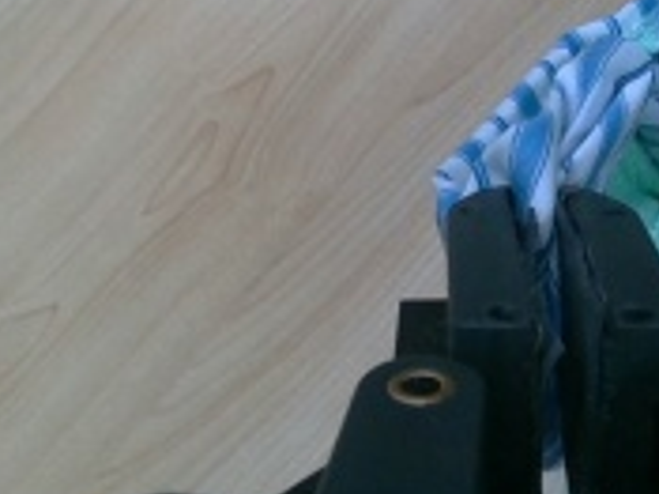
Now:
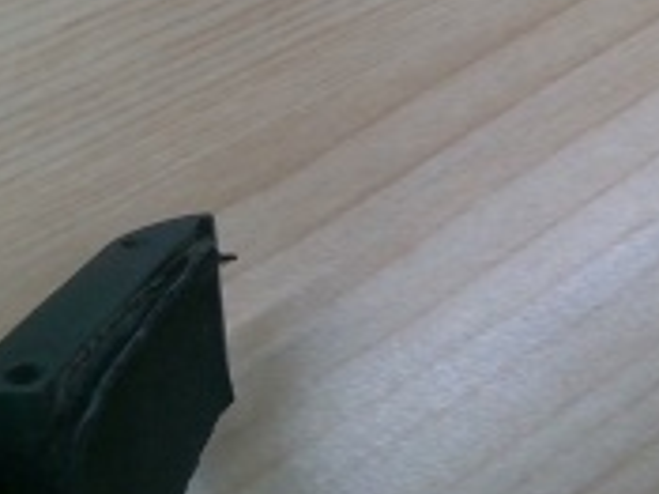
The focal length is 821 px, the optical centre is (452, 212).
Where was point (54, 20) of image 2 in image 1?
out of view
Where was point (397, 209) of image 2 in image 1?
out of view
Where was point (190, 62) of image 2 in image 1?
out of view
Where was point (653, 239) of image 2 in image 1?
out of view
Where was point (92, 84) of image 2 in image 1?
out of view
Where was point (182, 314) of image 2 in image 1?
on the gripper
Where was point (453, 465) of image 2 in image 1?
out of view
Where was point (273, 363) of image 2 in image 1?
out of view
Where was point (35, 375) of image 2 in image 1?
on the gripper
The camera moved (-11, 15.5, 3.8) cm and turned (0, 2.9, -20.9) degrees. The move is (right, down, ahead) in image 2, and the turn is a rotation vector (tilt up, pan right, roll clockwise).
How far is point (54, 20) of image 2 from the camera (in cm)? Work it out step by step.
In image 1: out of view, so can't triangulate
Estimated depth ≈ 13.7 cm
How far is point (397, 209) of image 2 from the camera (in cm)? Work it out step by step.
In image 1: out of view, so can't triangulate
Estimated depth ≈ 12.4 cm
